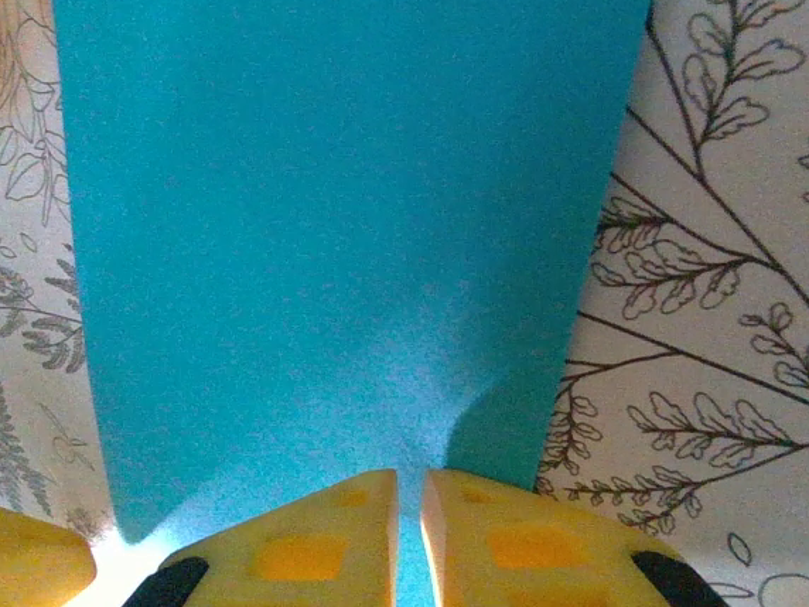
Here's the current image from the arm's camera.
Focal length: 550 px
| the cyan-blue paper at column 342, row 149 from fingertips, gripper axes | 11 mm to the left / 56 mm up / 10 mm forward |
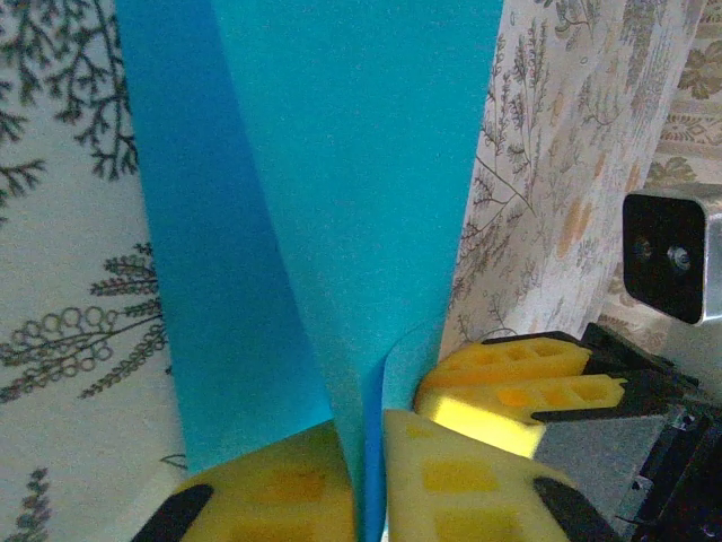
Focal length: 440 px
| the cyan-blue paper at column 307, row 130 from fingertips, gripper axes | 12 mm to the left / 60 mm up / 11 mm forward |
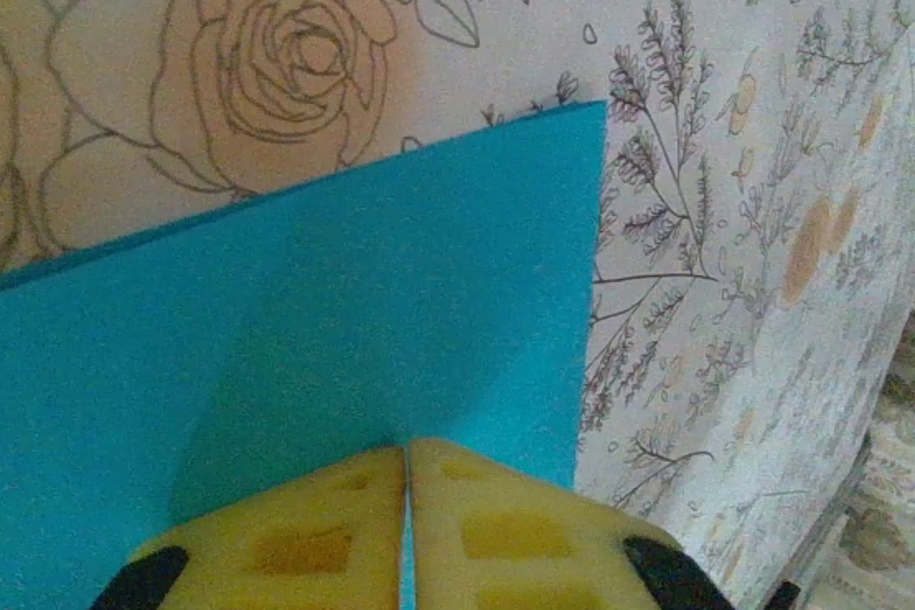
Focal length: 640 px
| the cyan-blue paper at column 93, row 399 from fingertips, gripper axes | 29 mm to the left / 33 mm up / 24 mm back |
